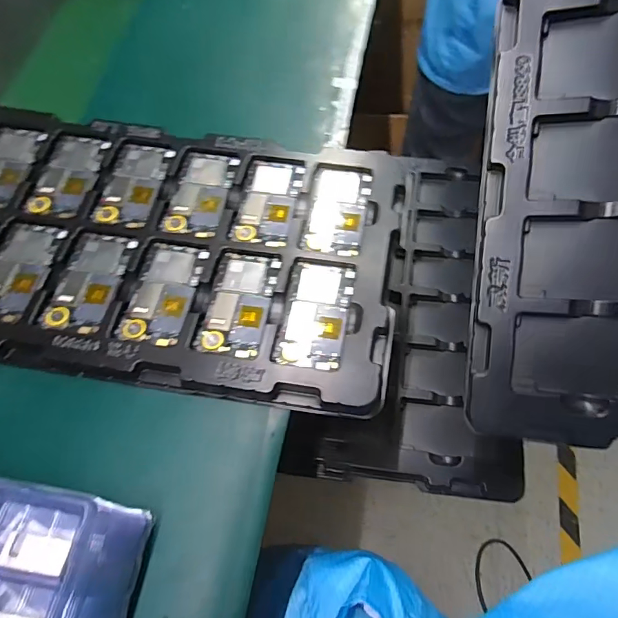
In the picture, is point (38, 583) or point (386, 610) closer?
point (38, 583)

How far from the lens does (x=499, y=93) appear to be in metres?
0.417

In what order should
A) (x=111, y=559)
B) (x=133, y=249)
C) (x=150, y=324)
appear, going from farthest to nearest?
1. (x=133, y=249)
2. (x=150, y=324)
3. (x=111, y=559)

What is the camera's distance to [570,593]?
0.226 m

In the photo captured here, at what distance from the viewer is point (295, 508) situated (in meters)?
0.921

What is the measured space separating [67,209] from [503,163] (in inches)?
19.16

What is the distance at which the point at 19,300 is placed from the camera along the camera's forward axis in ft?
1.683

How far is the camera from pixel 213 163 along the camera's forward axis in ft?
1.997

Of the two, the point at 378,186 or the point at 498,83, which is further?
the point at 378,186

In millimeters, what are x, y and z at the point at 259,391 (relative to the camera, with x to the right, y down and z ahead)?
(-47, 82, 446)

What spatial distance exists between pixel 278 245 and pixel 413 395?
265mm

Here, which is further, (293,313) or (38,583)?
(293,313)

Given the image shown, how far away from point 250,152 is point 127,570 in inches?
18.88

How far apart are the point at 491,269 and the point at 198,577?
0.371 meters

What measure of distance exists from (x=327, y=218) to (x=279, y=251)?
2.81 inches

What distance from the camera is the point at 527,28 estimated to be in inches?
16.30

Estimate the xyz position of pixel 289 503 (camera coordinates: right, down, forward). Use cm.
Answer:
(-3.8, 40.2, 91.7)

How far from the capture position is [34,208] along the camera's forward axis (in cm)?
58.2

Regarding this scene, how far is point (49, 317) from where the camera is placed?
503 millimetres

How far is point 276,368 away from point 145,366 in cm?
13.1

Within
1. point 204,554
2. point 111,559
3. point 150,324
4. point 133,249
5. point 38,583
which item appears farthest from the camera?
point 133,249

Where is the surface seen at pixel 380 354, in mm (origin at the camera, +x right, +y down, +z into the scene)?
(75, 50, 474)

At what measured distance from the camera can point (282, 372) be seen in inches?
17.89
